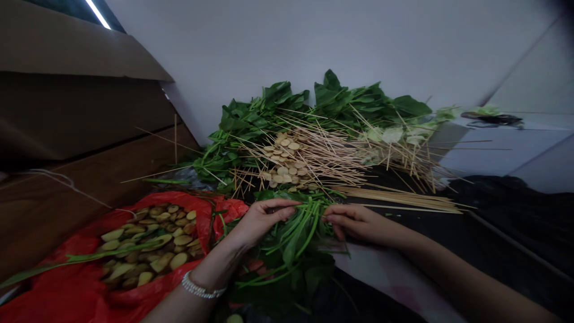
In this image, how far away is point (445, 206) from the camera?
35.1 cm

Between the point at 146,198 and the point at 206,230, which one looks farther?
the point at 146,198

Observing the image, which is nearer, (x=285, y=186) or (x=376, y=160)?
(x=285, y=186)

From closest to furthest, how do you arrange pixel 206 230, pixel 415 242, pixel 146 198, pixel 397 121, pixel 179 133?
pixel 415 242 → pixel 206 230 → pixel 146 198 → pixel 397 121 → pixel 179 133

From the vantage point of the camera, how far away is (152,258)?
269mm

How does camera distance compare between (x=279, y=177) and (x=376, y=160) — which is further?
(x=376, y=160)

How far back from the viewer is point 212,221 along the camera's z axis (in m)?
0.310

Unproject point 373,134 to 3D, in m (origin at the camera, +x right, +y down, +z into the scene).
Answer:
(0.279, -0.130, 0.481)

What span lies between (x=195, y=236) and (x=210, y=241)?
56 millimetres

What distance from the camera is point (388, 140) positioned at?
446mm

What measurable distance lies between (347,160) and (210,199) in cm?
40.8

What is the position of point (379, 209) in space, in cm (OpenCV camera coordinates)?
(21.9, 15.4, 35.2)

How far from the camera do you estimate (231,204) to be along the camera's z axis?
35.5cm

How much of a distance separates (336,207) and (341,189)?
0.651 feet

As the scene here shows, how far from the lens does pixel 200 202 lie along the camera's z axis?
36.5 centimetres

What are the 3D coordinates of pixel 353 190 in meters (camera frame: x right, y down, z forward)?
(0.184, 0.108, 0.420)

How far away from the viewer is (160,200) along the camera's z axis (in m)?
0.370

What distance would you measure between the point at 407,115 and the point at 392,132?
0.077 meters

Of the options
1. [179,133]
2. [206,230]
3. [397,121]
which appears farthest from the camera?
[179,133]

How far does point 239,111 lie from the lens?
454 millimetres

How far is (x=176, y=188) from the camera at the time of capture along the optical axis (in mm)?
406

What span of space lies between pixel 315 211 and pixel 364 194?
227 millimetres

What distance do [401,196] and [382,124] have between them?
31.1cm
